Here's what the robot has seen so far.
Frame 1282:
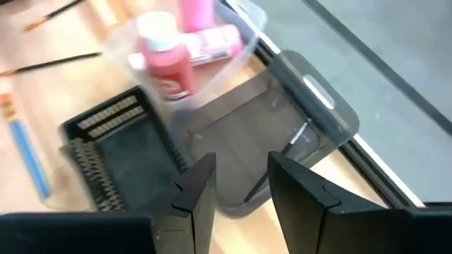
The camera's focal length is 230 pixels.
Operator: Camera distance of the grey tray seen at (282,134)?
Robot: About 343mm
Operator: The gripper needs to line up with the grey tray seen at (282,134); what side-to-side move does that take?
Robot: Right by 75mm
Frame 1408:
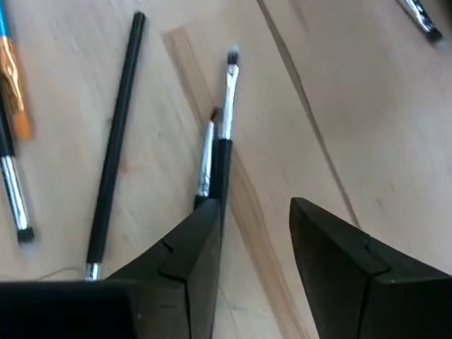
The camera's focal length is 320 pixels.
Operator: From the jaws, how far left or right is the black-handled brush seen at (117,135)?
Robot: Left by 57mm
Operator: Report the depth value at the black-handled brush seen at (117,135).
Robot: About 130mm
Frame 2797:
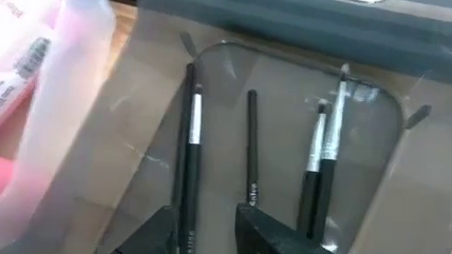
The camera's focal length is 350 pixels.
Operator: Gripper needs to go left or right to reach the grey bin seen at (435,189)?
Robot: Right
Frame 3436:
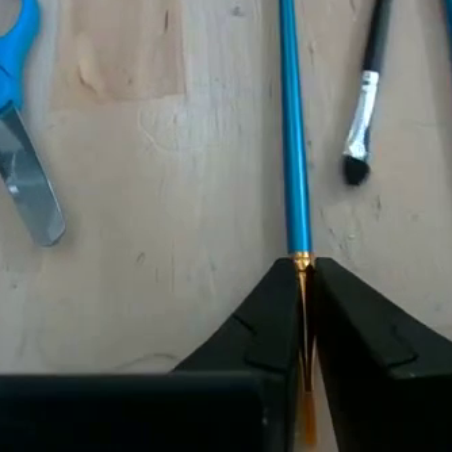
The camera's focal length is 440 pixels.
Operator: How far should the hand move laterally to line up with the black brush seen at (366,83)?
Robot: Right by 19mm
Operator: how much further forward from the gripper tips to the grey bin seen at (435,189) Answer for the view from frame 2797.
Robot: About 50mm
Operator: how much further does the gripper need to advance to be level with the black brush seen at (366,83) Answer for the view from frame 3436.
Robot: About 47mm
